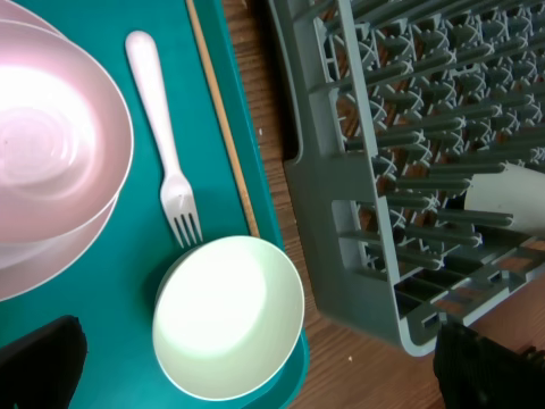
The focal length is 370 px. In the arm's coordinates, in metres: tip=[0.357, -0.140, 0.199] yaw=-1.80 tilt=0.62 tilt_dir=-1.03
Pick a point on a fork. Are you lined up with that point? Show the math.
Fork: pixel (175, 192)
Where the gripper would land if lowered vertically: (135, 239)
Offset right in the image ≈ 0.028 m
Offset up in the image ≈ 0.035 m
Image right, in the arm's axes = (cos(yaw), sin(yaw)) = (cos(-1.80), sin(-1.80)) = (-0.227, -0.974)
Image up, in the arm's axes = (-sin(yaw), cos(yaw)) = (0.974, -0.227)
Move = offset right · image right + offset up · image up = 0.028 · (-0.227, -0.974) + 0.035 · (0.974, -0.227) = (0.028, -0.035) m
Target = tip + move = (0.357, -0.140) + (0.028, -0.035) = (0.385, -0.175) m
Length of the move = √(0.028² + (-0.035)²) = 0.045 m
Lined up (within 0.02 m)? 0.045 ≥ 0.02, so no
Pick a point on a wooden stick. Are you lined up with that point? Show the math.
Wooden stick: pixel (251, 225)
Where the gripper would land if lowered vertically: (135, 239)
Offset right in the image ≈ 0.095 m
Offset up in the image ≈ 0.008 m
Image right, in the arm's axes = (cos(yaw), sin(yaw)) = (cos(-1.80), sin(-1.80)) = (-0.227, -0.974)
Image up, in the arm's axes = (-sin(yaw), cos(yaw)) = (0.974, -0.227)
Move = offset right · image right + offset up · image up = 0.095 · (-0.227, -0.974) + 0.008 · (0.974, -0.227) = (-0.014, -0.094) m
Target = tip + move = (0.357, -0.140) + (-0.014, -0.094) = (0.343, -0.234) m
Length of the move = √((-0.014)² + (-0.094)²) = 0.095 m
Lined up (within 0.02 m)? 0.095 ≥ 0.02, so no
